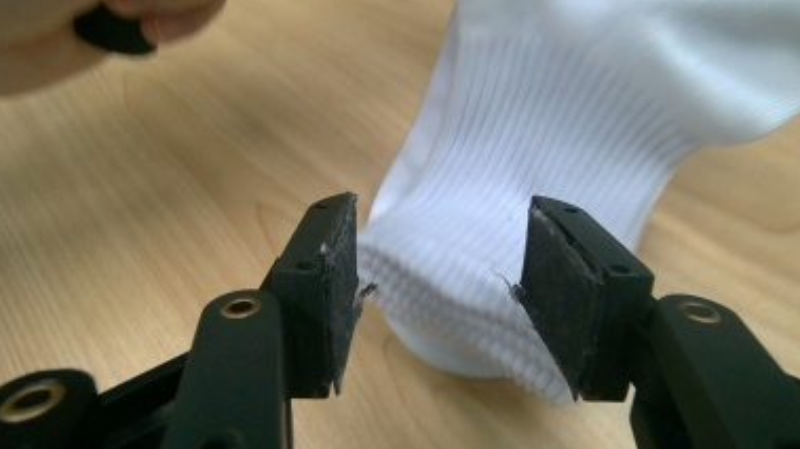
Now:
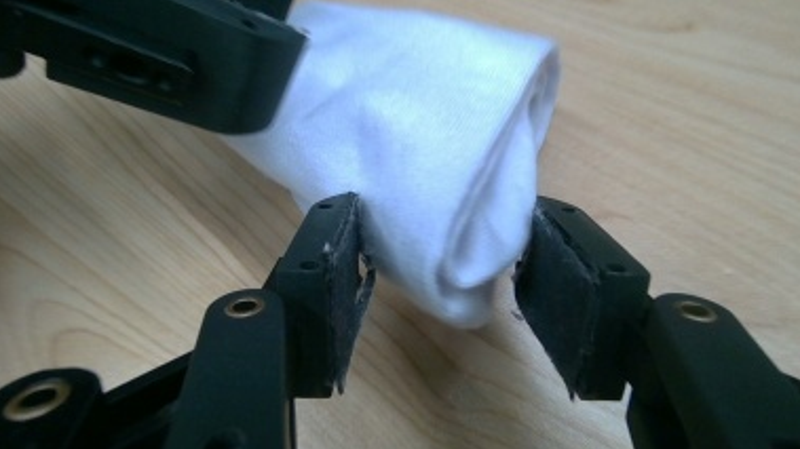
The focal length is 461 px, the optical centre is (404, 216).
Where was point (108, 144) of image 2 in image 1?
[340, 131]
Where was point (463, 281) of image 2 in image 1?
moved
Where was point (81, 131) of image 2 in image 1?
[314, 118]
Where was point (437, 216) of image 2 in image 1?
moved
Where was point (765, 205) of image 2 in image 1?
out of view
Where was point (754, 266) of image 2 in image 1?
out of view
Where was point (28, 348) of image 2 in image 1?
hidden
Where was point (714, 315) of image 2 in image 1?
on the gripper
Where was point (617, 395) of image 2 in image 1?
on the gripper
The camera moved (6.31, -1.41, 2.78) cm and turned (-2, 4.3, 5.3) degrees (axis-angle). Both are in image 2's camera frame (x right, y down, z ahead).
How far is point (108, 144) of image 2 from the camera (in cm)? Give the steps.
Same point in image 1: (340, 131)
Lens distortion: small
Corrected for the turn = (340, 131) rotated by (2, -4.3, -5.3) degrees = (295, 121)
Disparity in x = 295 - 108 = 187 px
Pixels from centre = 295 - 404 = -109 px
Depth = (focal length · move right - pixels from centre · move ahead) / disparity = (461 · 6.31 - (-109) · 2.78) / 187 = (2908.91 - (-303.02)) / 187 = 3211.93 / 187 = 17.2 cm
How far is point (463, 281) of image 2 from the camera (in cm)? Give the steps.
Same point in image 1: it moved, so can't triangulate
Depth ≈ 8.2 cm
